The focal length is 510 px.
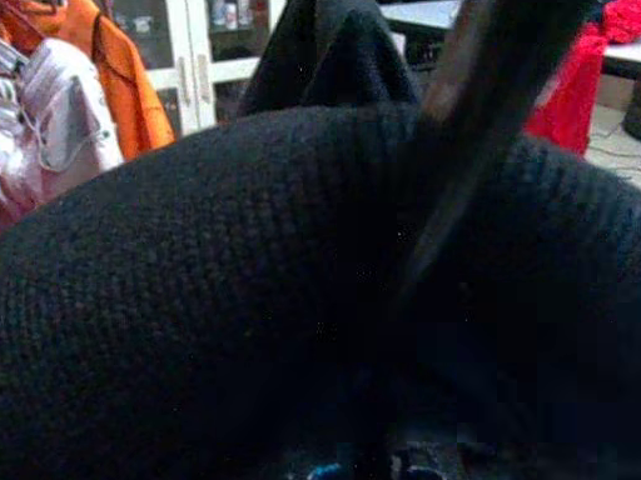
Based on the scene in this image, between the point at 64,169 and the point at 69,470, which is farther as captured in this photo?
the point at 64,169

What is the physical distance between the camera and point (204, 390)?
57 millimetres

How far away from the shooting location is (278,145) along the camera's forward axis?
58 mm

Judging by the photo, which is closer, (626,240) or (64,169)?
(626,240)

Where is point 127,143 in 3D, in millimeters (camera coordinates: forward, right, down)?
(626, -242, -121)

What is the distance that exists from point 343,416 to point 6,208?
0.720m

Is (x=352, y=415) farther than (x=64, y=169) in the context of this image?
No

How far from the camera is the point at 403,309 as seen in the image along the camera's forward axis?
64 millimetres

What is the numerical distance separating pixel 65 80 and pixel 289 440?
591 mm

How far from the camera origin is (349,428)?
6.3 centimetres

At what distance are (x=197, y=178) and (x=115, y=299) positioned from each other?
17 mm

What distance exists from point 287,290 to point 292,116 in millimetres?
22

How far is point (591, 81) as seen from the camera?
2.785 ft

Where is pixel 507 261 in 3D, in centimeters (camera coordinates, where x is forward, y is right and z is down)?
(6.0, 2.2, 0.3)

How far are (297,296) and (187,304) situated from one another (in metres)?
0.012

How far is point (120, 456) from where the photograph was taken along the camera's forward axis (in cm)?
5.7

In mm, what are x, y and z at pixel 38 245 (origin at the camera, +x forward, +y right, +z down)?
(62, -36, 1)

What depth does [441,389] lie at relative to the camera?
0.068m

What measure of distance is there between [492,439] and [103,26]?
670 mm

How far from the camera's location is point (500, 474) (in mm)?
66

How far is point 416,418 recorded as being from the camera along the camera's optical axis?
6.4 cm
